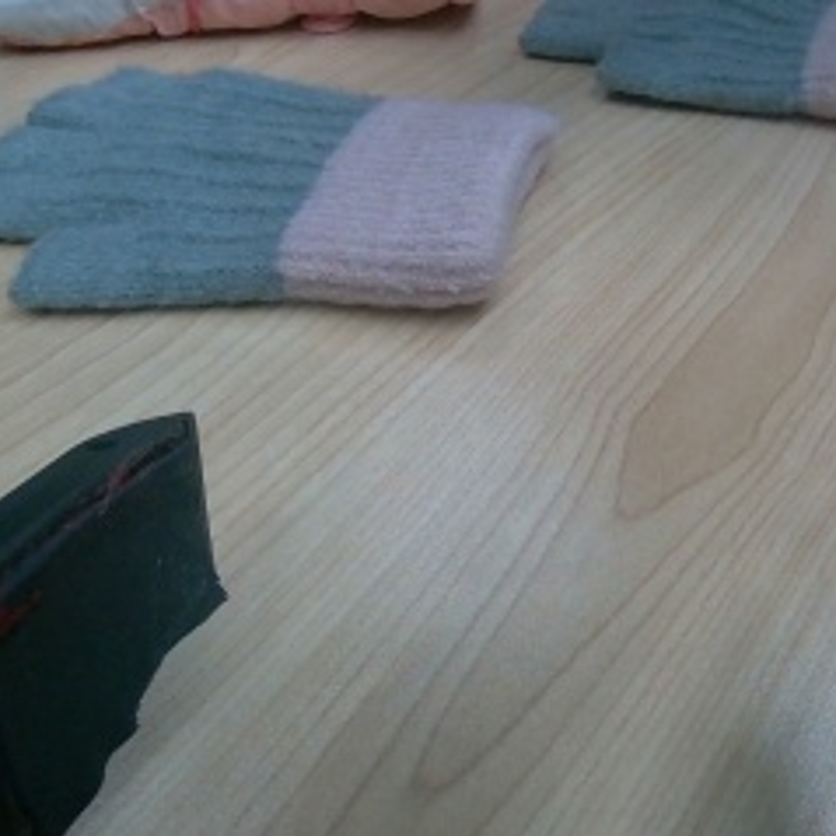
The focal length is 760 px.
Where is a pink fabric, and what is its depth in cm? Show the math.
Location: (397, 236)
Endpoints: (304, 199), (521, 209)
Span in the image = sqrt((521 - 304)**2 + (209 - 199)**2) = 217 px
True span ~ 5.4 cm
Depth = focal length * true span / span in the image = 760 * 5.4 / 217 = 18.9 cm
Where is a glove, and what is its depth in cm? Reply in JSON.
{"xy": [211, 187], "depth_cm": 20.1}
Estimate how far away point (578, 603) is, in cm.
13.0
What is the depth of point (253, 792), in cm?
11.0
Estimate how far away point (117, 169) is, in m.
0.206
